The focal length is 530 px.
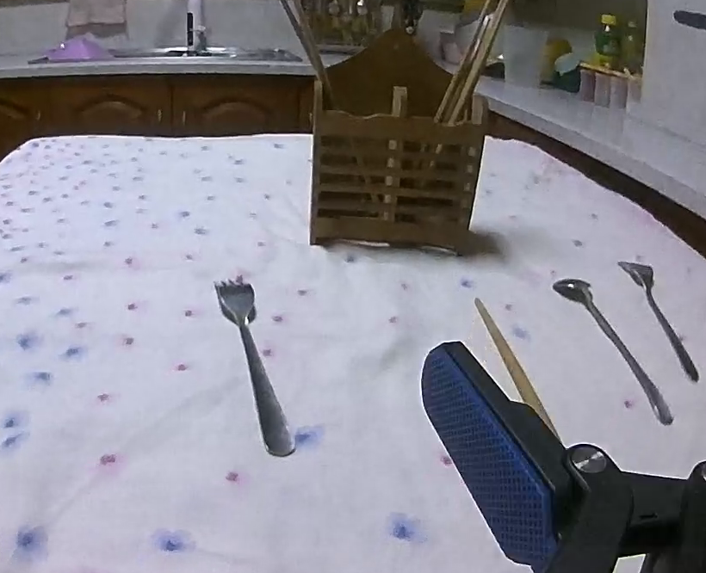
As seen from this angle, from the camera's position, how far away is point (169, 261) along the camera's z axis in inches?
15.28

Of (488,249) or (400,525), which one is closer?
(400,525)

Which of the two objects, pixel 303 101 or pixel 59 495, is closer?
pixel 59 495

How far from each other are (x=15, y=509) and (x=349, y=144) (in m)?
0.349

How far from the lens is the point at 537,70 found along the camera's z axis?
1325 mm

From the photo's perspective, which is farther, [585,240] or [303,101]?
[303,101]

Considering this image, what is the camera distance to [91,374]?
263 millimetres

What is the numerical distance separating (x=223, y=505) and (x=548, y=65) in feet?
5.036

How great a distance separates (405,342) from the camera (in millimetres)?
339

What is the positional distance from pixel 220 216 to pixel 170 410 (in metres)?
0.266

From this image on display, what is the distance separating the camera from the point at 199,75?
130.0cm

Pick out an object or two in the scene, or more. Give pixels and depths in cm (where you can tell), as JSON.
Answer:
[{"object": "sink", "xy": [207, 53]}, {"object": "slatted wooden utensil holder", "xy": [393, 187], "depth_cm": 43.8}, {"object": "metal fork", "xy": [253, 369], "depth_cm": 29.6}, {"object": "single wooden chopstick", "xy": [513, 363], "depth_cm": 32.8}, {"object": "spoon", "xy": [621, 347], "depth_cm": 35.3}, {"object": "table", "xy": [87, 251], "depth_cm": 38.4}]

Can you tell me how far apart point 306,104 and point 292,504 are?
133.9 centimetres

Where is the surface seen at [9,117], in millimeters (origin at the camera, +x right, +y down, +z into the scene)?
(-953, -463, 1208)

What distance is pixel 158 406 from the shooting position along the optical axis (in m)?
0.255

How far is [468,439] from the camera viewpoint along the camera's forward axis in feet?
0.330

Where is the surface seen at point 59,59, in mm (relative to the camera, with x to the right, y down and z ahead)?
(-836, -657, 1273)

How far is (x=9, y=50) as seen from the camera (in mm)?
1540
